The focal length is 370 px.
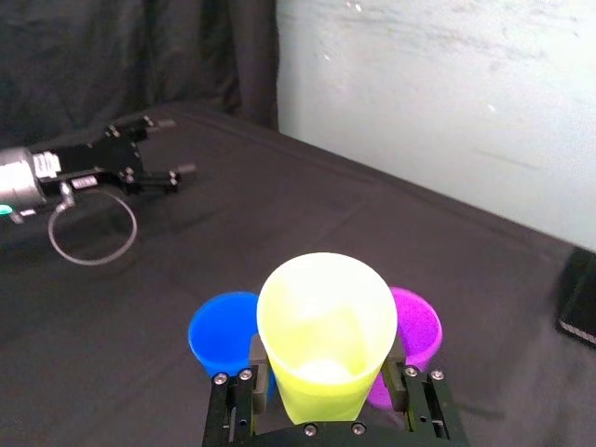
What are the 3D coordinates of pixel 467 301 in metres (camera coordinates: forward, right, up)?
(0.379, 0.171, -0.075)

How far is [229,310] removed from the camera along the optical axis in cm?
29.1

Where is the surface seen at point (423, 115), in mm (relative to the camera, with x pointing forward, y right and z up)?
(773, 257, 240)

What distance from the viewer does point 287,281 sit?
17.0 centimetres

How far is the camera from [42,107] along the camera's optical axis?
26.96 inches

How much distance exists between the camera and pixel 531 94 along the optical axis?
618mm

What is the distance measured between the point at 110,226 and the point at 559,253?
22.26 inches

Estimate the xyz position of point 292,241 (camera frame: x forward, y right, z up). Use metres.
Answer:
(0.459, -0.011, -0.015)

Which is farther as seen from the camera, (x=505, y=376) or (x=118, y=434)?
(x=505, y=376)

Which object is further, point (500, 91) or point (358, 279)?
point (500, 91)

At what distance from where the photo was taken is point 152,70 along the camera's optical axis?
0.784 meters

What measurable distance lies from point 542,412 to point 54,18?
88.2 cm

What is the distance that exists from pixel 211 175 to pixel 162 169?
0.298ft

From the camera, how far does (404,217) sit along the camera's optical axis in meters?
0.492

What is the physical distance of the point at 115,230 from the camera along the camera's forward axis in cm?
48.5

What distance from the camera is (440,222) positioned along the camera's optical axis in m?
0.480

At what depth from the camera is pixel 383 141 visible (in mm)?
875

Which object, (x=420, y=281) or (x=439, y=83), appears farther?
(x=439, y=83)

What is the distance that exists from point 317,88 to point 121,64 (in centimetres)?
45.3

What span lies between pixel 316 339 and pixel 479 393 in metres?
0.198

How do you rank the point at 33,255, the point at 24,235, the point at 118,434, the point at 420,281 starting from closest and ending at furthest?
the point at 118,434 < the point at 420,281 < the point at 33,255 < the point at 24,235

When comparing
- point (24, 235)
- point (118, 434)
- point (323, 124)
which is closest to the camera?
point (118, 434)

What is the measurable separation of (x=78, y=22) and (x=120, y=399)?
2.223ft
